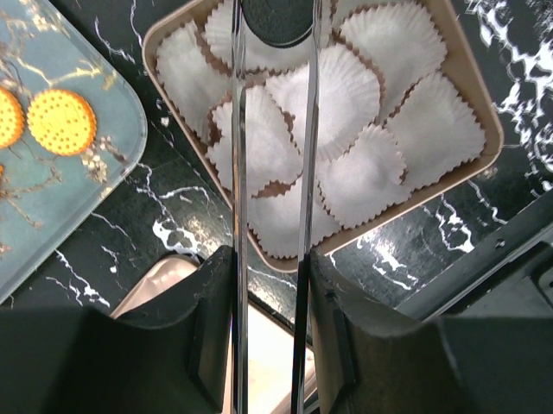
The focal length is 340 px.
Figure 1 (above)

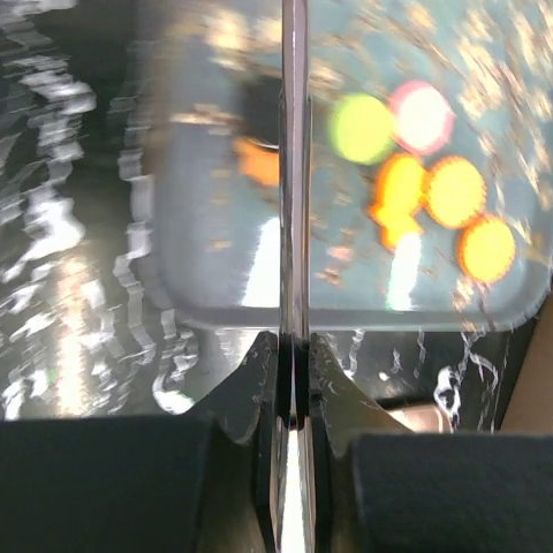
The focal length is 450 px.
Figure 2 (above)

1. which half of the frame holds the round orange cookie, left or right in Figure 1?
Left
